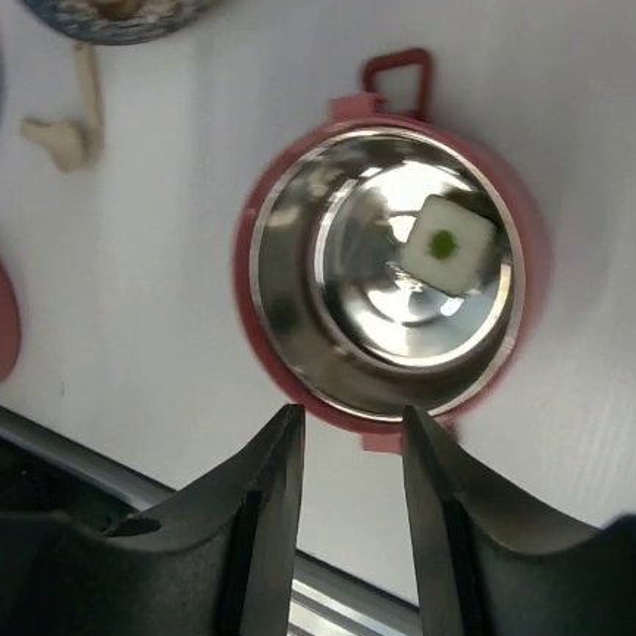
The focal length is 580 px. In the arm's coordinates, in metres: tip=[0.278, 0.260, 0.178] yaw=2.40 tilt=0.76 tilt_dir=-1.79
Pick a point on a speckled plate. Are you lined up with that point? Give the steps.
Speckled plate: pixel (69, 18)
Spot straight below the gripper: (495, 314)
Offset right in the image ≈ -0.268 m
Offset up in the image ≈ 0.172 m
Image right, in the arm's axes = (cos(yaw), sin(yaw)) = (cos(2.40), sin(2.40)) = (-0.737, 0.675)
Image up, in the arm's axes = (-sin(yaw), cos(yaw)) = (-0.675, -0.737)
Move = offset right × image right + offset up × image up = -0.268 × (-0.737, 0.675) + 0.172 × (-0.675, -0.737) = (0.081, -0.308) m
New position = tip + move = (0.278, 0.260) + (0.081, -0.308) = (0.359, -0.048) m
Length of the move = √(0.081² + (-0.308)²) = 0.318 m
Lined up (within 0.02 m)? 0.318 ≥ 0.02, so no
